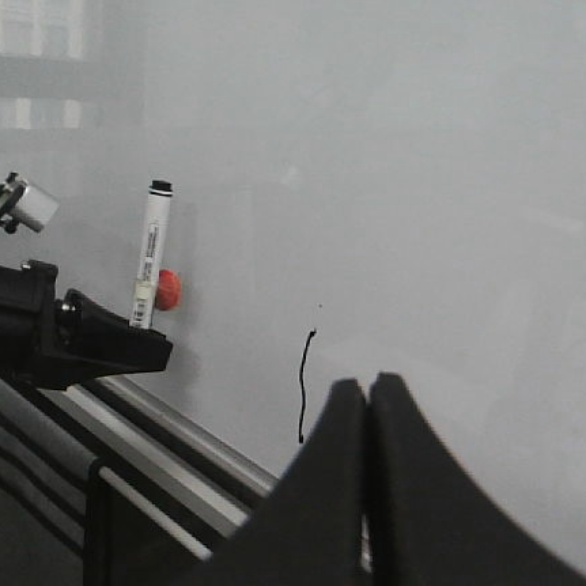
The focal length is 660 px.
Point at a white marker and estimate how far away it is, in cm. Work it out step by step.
Location: (158, 201)
Edges: (140, 326), (161, 181)
Size in pixels = √((161 − 140)² + (326 − 181)²) = 147 px
Physical size ≈ 10.1 cm
Distance = focal length × physical size ÷ size in pixels = 660 × 10.1 ÷ 147 = 45.3 cm
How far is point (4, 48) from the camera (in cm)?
62.1
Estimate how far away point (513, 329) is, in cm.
34.2
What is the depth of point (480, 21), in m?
0.325
